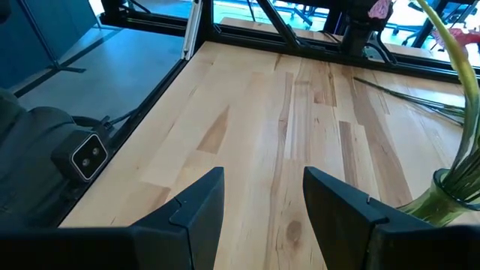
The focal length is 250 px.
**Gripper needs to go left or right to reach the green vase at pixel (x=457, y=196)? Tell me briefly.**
Measured against the claw, the green vase at pixel (x=457, y=196) lies right.

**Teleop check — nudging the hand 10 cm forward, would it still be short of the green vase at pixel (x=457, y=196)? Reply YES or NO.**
NO

